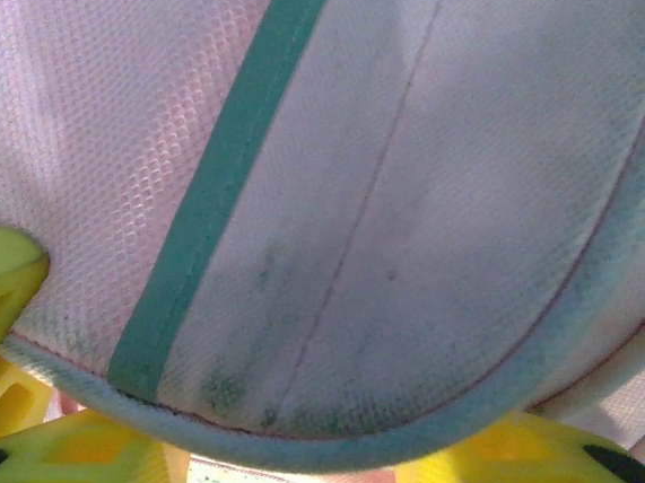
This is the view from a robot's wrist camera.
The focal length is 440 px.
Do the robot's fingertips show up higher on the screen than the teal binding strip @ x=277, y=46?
No.

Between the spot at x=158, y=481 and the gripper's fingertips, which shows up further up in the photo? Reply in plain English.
The gripper's fingertips are further up in the photo.

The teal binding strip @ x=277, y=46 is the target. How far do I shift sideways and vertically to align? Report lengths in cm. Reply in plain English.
0.3 cm left and 6.8 cm up to line up with the teal binding strip.

